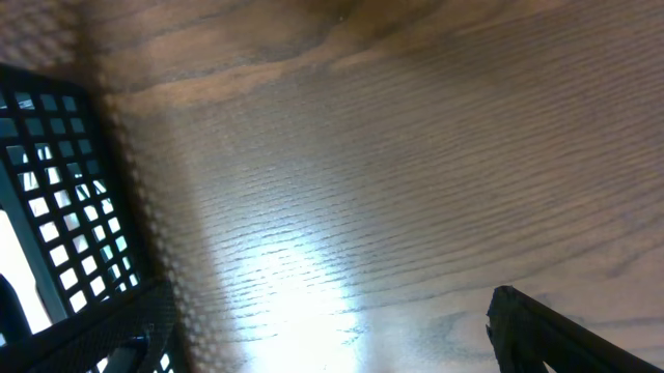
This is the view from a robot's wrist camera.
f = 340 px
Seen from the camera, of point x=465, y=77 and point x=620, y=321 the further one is point x=620, y=321.
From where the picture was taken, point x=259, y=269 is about 23.1 cm away.
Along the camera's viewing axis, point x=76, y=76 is 20.6 cm out.
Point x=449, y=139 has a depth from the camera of 20.9 cm.
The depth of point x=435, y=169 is 21.3 cm.
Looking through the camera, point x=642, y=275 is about 22.4 cm away.
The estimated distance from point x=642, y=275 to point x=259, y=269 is 25.8 cm.
